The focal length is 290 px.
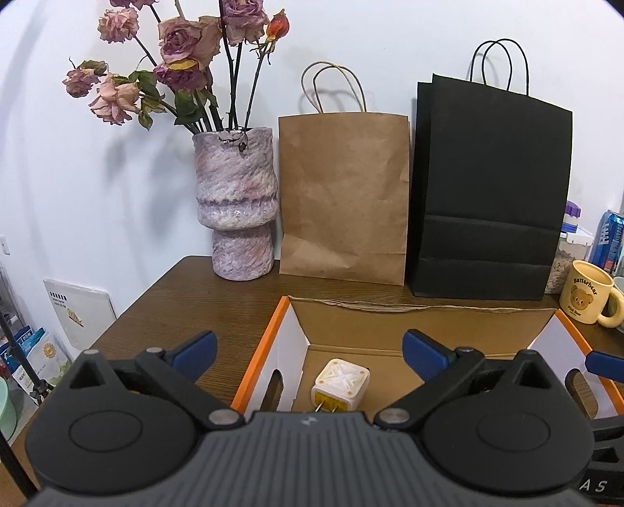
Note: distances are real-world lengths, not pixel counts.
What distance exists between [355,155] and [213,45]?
255 mm

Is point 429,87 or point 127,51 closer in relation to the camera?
point 429,87

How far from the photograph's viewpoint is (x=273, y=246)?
0.526 metres

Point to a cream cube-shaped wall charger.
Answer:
[340, 385]

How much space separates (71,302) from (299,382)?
952 millimetres

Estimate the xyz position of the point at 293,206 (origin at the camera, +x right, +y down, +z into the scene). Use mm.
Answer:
(-28, -88, 469)

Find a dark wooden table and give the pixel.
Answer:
(175, 304)

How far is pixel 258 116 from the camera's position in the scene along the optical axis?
18.10 inches

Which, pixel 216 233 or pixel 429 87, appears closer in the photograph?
pixel 429 87

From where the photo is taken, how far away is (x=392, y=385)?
27.1cm

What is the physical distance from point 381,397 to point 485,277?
0.886 ft

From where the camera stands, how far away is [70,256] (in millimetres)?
679

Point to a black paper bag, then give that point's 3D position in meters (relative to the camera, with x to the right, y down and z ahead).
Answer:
[487,187], at (0.250, -0.103, 0.348)

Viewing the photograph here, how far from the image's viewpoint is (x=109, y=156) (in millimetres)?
530

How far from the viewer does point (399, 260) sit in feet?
1.465

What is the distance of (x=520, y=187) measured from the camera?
33.5cm

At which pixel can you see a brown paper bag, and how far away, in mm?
[343,194], 433 mm

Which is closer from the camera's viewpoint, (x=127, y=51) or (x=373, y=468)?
(x=373, y=468)

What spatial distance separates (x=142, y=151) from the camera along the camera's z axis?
51.8cm

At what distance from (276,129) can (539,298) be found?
550 mm

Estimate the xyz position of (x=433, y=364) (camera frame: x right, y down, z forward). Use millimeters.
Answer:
(48, 41, 102)
